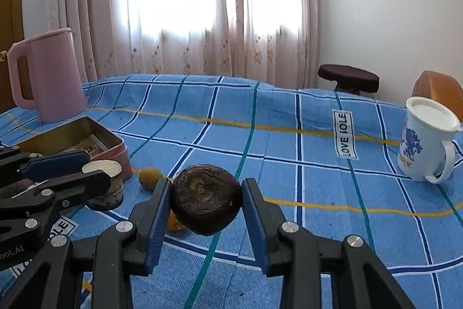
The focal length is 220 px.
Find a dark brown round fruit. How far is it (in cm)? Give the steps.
Pixel: (206, 199)
Edges: (179, 172), (230, 223)
Span in pixels = sqrt((230 - 179)^2 + (223 - 172)^2) = 72 px
True span: about 3.8 cm
Depth = focal length * true span / span in pixels = 220 * 3.8 / 72 = 11.6 cm
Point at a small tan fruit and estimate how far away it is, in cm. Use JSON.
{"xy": [149, 178], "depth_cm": 23.6}
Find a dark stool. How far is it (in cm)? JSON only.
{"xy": [348, 77], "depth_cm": 158.1}
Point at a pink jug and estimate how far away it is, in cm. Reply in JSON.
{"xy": [47, 75], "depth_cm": 41.3}
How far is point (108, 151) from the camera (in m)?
0.24
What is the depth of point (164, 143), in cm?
34.2
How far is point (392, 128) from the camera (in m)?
0.28
